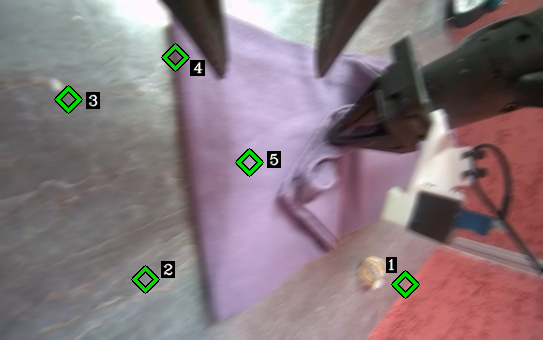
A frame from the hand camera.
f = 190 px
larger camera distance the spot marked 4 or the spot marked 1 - the spot marked 1
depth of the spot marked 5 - 16.7 cm
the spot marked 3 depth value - 11.5 cm
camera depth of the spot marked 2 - 14.7 cm
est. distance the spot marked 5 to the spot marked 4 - 9.2 cm
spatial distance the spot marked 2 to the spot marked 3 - 12.4 cm
